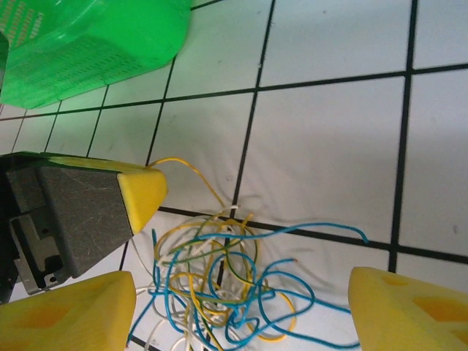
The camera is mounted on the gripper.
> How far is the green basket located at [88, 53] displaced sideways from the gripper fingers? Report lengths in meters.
0.125 m to the left, more or less.
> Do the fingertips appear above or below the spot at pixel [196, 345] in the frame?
In the frame, the fingertips are above the spot at pixel [196, 345].
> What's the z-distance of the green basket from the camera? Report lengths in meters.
Depth: 0.241 m.
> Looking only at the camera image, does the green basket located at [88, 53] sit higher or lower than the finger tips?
The green basket located at [88, 53] is higher in the camera image.
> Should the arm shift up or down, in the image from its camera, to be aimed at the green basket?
Shift up, then it points at the green basket.
